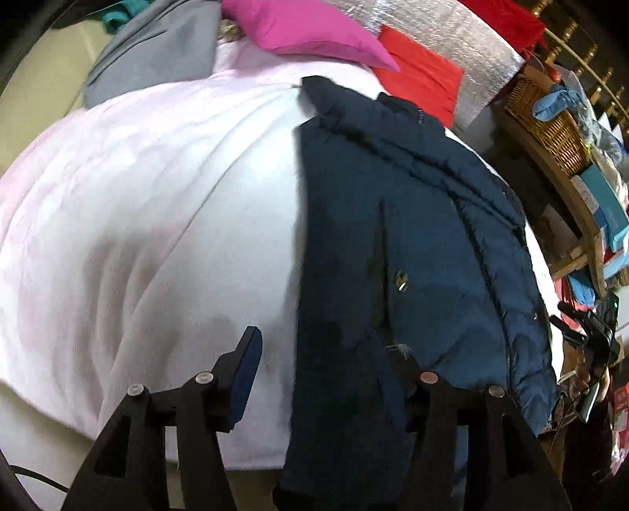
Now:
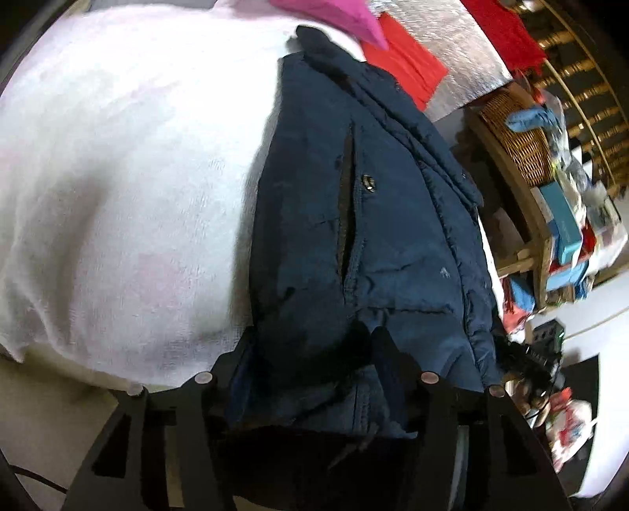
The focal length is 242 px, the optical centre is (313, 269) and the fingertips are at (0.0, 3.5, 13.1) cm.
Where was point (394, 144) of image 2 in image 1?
[427, 194]
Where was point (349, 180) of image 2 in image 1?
[382, 284]
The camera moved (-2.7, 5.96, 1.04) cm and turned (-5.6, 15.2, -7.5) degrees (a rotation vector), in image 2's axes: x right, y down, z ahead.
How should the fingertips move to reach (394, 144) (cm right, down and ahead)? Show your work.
Match in image 1: (427, 194)
Lens distortion: too large to triangulate
Depth ~ 26.2 cm
Right of the camera ~ 10.0 cm
Down from the camera ~ -15.7 cm
Offset = (right, down, depth) - fingertips = (10.0, -15.7, 26.2) - (0.0, 3.5, 13.1) = (10.0, -19.2, 13.1) cm
Would the fingertips close on that exact spot? no
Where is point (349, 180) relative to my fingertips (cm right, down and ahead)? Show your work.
Match in image 1: (382, 284)
Lens distortion: small
With the camera's turn undone = (382, 284) rotated by (5.6, -15.2, 7.5) degrees = (315, 265)
Disparity in y = 265 - 180 = 85 px
Pixels from centre = 265 - 269 = -4 px
Depth = (focal length * move down - pixels from centre * move ahead) / disparity = (242 * 5.96 - (-4) * 1.04) / 85 = (1442.32 - (-4.16)) / 85 = 1446.48 / 85 = 17.0 cm
Right of the camera ~ 2.6 cm
Down from the camera ~ -6.6 cm
Offset = (right, down, depth) - fingertips = (2.6, -6.6, 17.0) - (0.0, 3.5, 13.1) = (2.6, -10.1, 3.9) cm
Would the fingertips close on that exact spot? no
